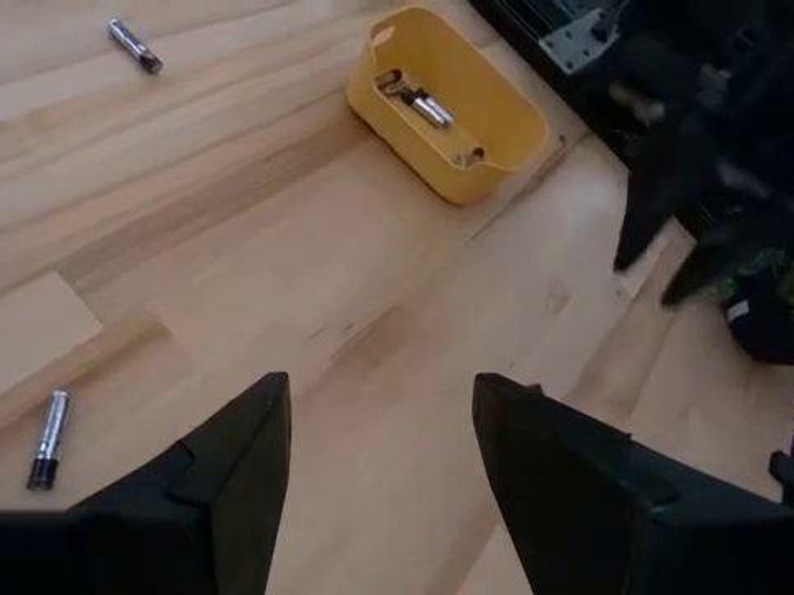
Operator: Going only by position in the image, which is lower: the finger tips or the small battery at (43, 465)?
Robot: The small battery at (43, 465) is lower in the image.
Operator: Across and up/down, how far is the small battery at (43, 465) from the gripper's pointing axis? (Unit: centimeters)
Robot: Go 13.7 cm to the left and 9.1 cm down.
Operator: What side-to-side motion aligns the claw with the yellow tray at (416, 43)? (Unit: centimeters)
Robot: 5.9 cm to the right.
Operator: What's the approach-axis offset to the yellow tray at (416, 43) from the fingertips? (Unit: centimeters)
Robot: Roughly 40.2 cm ahead of the tips.
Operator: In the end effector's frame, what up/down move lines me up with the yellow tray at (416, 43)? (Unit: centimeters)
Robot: The gripper's vertical error to the yellow tray at (416, 43), expressed in its own frame, is 10.7 cm up.
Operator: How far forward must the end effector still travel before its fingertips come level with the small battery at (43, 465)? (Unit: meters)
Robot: Close to 0.097 m.
